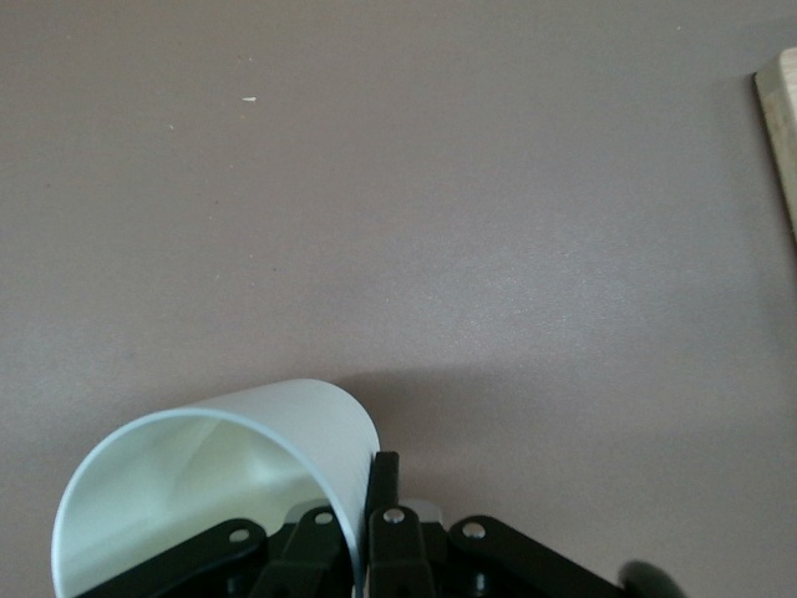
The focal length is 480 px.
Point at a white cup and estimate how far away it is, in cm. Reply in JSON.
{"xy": [253, 454], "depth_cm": 19.4}
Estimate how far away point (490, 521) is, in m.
0.111
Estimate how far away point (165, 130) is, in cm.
22.7
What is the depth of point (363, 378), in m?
0.209
